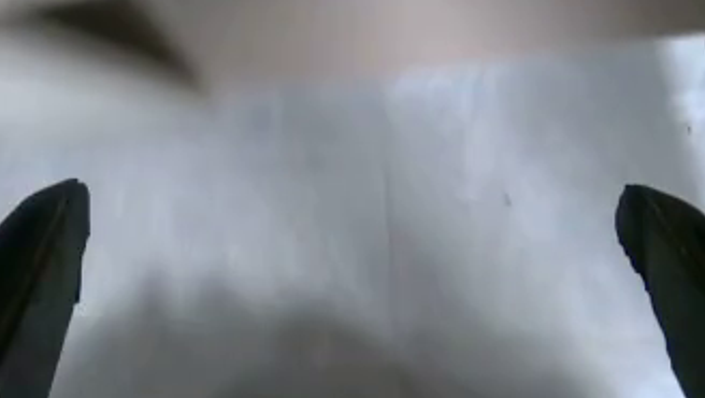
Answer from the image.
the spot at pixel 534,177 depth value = 64.6 centimetres
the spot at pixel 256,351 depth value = 70.4 centimetres
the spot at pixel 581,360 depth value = 64.0 centimetres
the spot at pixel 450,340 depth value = 66.4 centimetres
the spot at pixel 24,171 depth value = 74.3 centimetres
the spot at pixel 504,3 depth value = 52.1 centimetres
